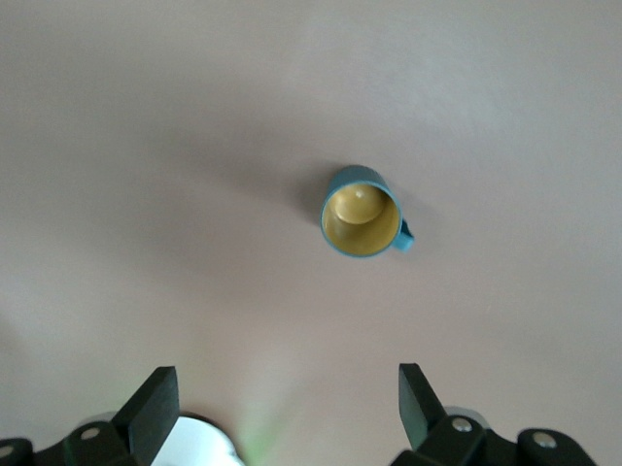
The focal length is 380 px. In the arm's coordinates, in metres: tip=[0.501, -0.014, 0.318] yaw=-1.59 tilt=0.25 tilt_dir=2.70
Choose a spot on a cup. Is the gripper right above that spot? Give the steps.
Cup: at (362, 220)
Going straight down, the gripper lands at: (323, 215)
Offset right in the picture ≈ 0.042 m
Offset up in the picture ≈ -0.032 m
Picture right, in the arm's axes = (cos(yaw), sin(yaw)) = (cos(-1.59), sin(-1.59)) = (-0.019, -1.000)
Picture up, in the arm's axes = (-sin(yaw), cos(yaw)) = (1.000, -0.019)
Move = offset right * picture right + offset up * picture up = 0.042 * (-0.019, -1.000) + (-0.032) * (1.000, -0.019) = (-0.033, -0.041) m
Goal = tip + move = (0.501, -0.014) + (-0.033, -0.041) = (0.468, -0.055) m
Length of the move = sqrt((-0.033)^2 + (-0.041)^2) = 0.053 m
Lined up (within 0.02 m)? 0.053 >= 0.02, so no
